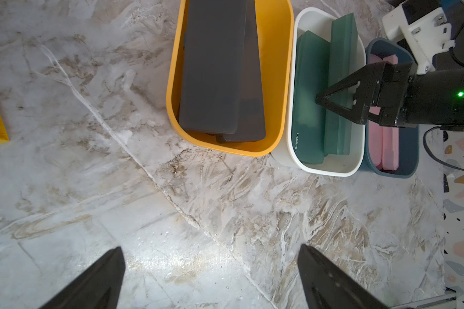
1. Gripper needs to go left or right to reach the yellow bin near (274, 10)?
right
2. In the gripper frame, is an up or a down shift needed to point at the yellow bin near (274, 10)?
up
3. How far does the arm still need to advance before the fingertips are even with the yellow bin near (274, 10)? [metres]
0.286 meters
